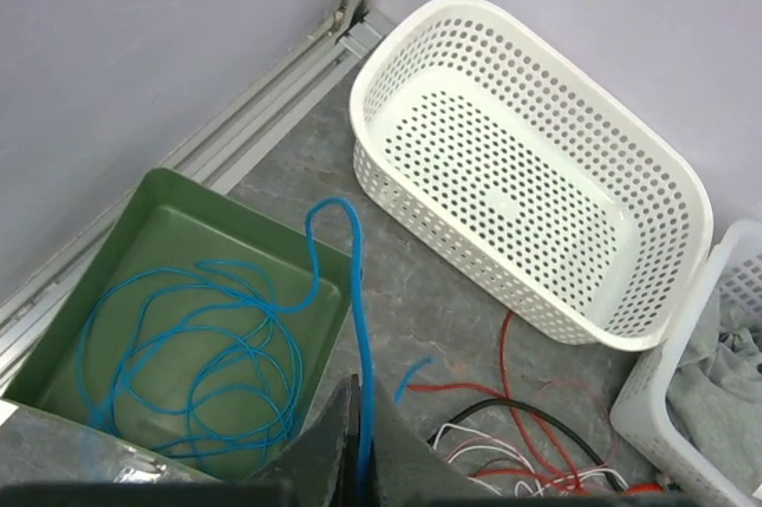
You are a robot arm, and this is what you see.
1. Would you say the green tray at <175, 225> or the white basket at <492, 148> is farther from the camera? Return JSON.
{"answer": "white basket"}
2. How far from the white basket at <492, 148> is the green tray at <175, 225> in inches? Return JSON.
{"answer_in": 13.2}
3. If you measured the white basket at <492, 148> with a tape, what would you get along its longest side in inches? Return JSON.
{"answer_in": 13.7}
